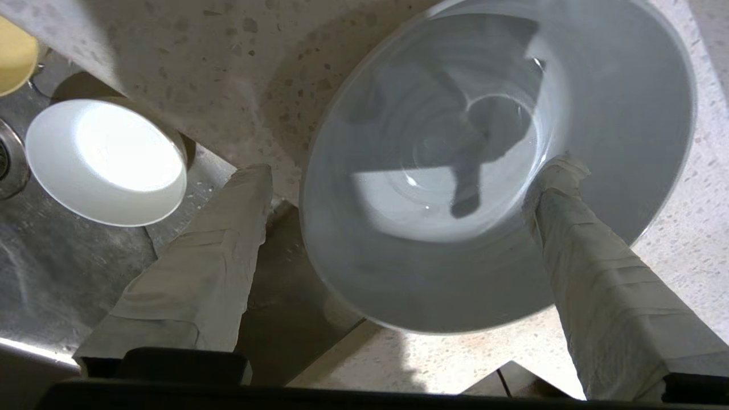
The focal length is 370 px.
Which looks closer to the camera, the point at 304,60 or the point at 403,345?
the point at 304,60

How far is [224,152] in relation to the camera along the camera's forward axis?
0.150 m

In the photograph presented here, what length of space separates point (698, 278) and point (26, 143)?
537 millimetres

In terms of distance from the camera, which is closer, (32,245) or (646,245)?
(646,245)

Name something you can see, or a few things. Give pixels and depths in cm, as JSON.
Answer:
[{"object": "speckled counter", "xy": [683, 238], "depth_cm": 21.8}]

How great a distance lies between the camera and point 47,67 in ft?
1.010

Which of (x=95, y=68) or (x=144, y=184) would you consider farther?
(x=144, y=184)

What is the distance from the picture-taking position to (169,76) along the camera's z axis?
0.432 ft

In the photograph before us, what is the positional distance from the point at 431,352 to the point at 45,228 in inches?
16.49

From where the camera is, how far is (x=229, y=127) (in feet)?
0.474

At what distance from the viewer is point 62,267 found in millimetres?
420

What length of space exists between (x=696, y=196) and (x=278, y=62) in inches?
9.12

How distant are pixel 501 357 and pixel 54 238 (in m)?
0.461

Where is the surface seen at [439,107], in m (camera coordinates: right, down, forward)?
(0.031, -0.041, 0.155)

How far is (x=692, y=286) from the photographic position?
0.795ft

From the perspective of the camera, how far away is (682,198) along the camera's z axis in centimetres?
20.2

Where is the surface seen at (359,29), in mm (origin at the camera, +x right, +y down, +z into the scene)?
(-2, -64, 133)

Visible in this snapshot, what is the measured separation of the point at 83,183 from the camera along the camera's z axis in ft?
1.190
